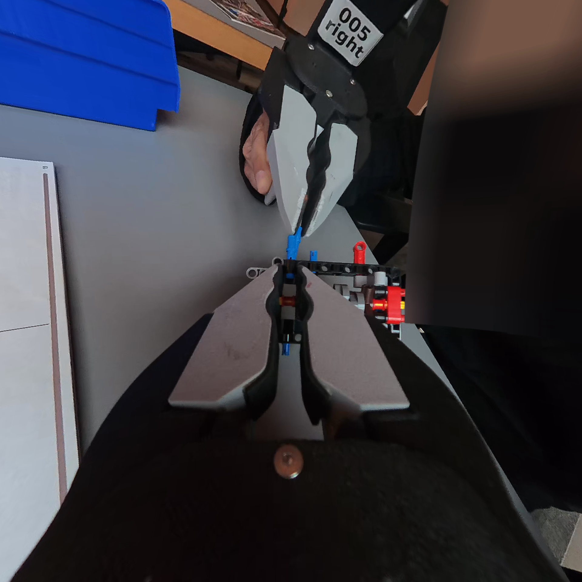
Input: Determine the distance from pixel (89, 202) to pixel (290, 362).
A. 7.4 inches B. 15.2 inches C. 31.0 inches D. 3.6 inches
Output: A
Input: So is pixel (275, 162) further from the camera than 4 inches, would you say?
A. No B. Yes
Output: B
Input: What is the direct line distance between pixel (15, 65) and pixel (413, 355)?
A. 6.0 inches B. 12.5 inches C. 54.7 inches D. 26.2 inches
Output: B
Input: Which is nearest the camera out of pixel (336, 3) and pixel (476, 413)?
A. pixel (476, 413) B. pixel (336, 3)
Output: B
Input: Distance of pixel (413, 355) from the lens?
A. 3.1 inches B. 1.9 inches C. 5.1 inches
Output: A
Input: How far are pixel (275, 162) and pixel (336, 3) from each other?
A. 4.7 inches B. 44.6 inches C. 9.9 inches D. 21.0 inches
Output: A
